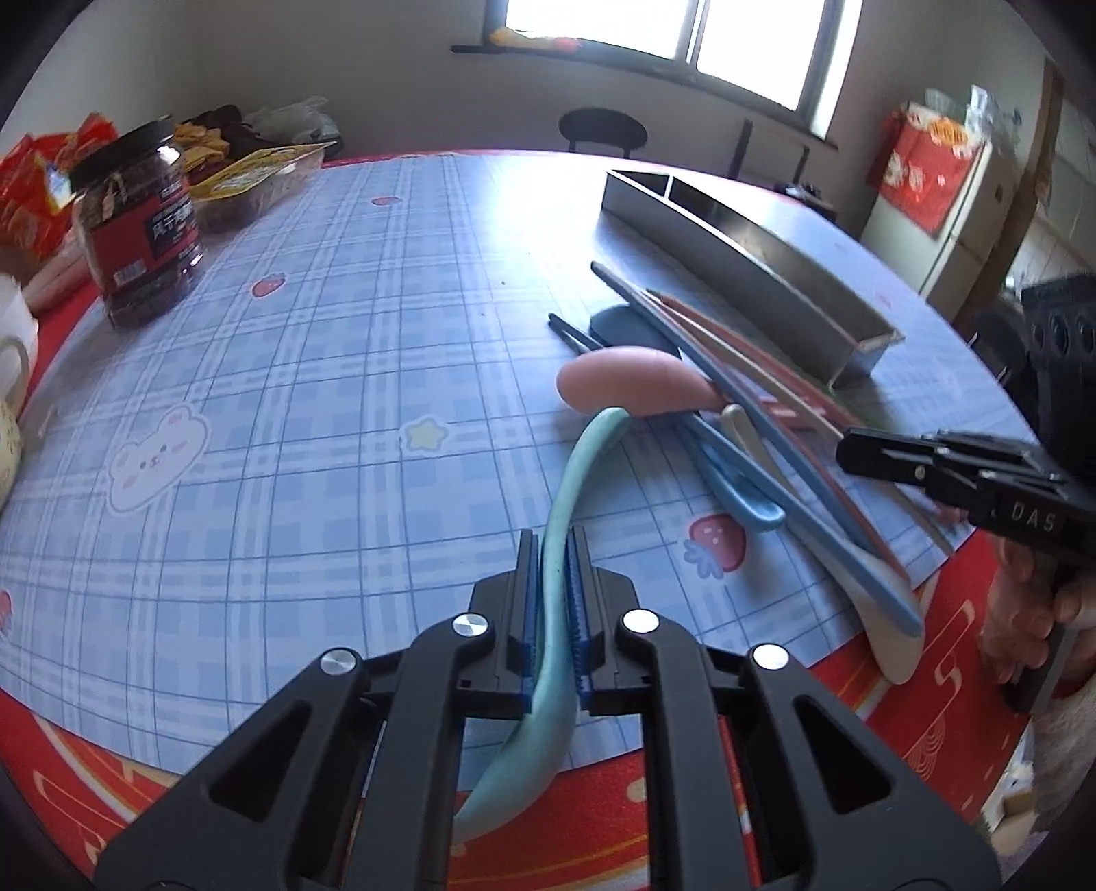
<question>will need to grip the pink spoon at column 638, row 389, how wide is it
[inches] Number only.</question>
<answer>1.1</answer>
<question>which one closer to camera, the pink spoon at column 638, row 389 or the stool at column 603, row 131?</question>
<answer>pink spoon</answer>
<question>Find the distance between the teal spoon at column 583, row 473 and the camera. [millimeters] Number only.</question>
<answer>134</answer>
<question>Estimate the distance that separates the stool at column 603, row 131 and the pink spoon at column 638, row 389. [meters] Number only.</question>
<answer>1.137</answer>
